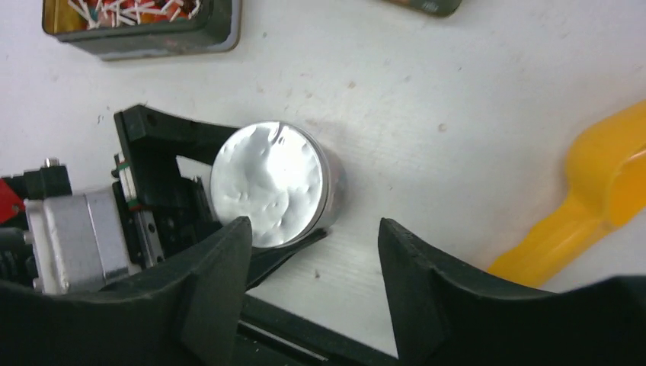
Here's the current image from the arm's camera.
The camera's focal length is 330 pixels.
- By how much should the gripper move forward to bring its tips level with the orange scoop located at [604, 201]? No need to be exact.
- 2 centimeters.
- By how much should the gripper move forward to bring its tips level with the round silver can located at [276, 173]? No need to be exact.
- 6 centimeters.
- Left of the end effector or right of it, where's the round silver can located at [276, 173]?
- Left.
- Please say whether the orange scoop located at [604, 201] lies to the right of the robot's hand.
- Yes.
